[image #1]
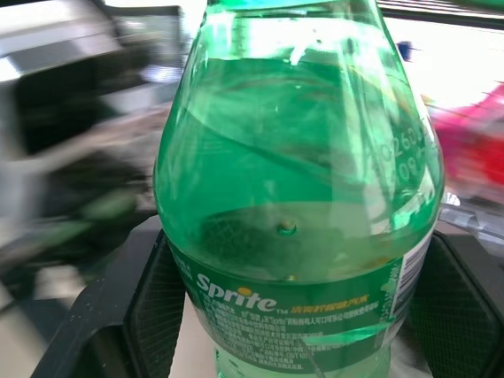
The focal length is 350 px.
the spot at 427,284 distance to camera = 7.3 centimetres
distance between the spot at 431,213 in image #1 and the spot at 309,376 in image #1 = 4.1 centimetres
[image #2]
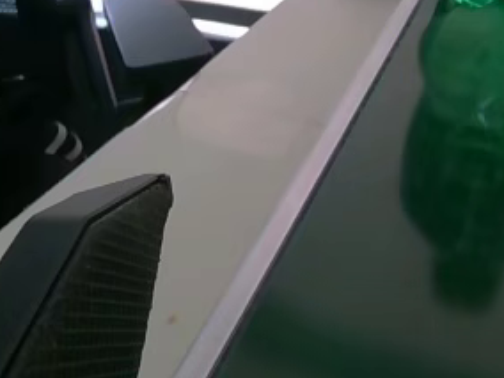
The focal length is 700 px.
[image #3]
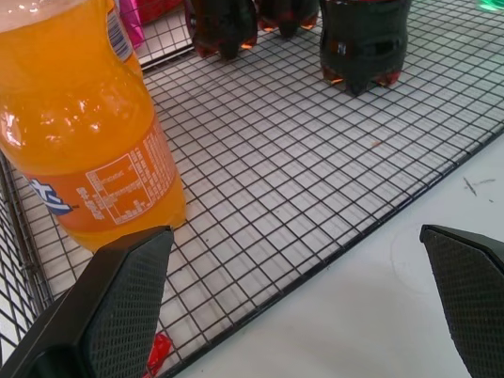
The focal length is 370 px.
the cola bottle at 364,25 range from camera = 23.6 centimetres
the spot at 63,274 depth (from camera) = 19.7 centimetres
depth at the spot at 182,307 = 17.3 centimetres
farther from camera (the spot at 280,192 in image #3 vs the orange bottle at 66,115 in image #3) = the spot at 280,192 in image #3
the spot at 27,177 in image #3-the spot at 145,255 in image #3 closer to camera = the spot at 145,255 in image #3
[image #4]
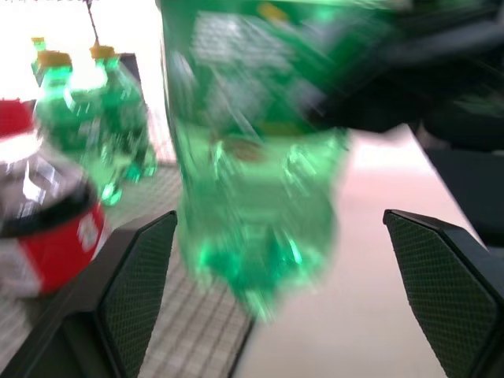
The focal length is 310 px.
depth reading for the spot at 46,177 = 15.8 centimetres
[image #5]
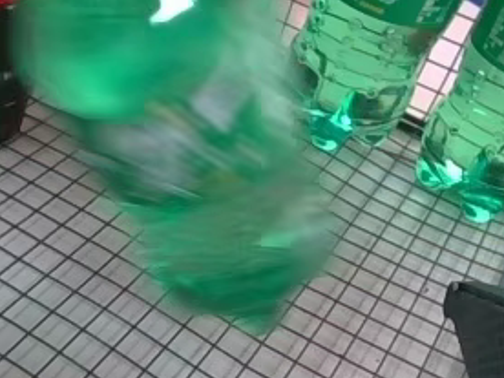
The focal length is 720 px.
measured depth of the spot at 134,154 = 17.3 centimetres
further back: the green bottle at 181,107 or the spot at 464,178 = the spot at 464,178
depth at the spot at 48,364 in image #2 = 6.8 centimetres
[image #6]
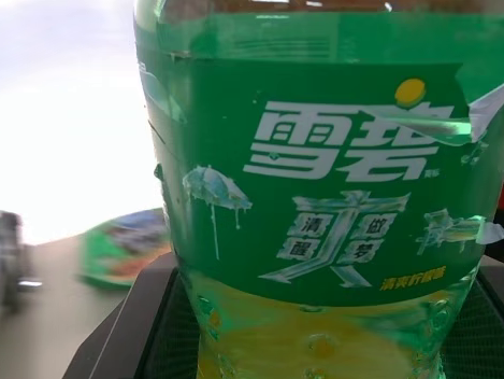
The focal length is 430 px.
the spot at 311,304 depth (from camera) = 6.2 centimetres
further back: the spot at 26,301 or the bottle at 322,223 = the spot at 26,301
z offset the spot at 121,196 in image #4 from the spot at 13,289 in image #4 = 19.6 centimetres
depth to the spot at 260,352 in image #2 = 12.2 centimetres
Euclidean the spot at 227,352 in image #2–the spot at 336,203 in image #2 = 4.6 centimetres
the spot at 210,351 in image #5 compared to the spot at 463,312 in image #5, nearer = the spot at 463,312 in image #5
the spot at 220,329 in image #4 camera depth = 21.1 centimetres
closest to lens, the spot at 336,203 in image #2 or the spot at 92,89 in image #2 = the spot at 336,203 in image #2
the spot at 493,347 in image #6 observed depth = 6.5 centimetres
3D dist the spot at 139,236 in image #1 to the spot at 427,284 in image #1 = 6.2 centimetres
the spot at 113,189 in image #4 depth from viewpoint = 34.8 centimetres
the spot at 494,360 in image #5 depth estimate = 9.4 centimetres
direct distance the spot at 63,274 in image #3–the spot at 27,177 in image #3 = 6.2 centimetres
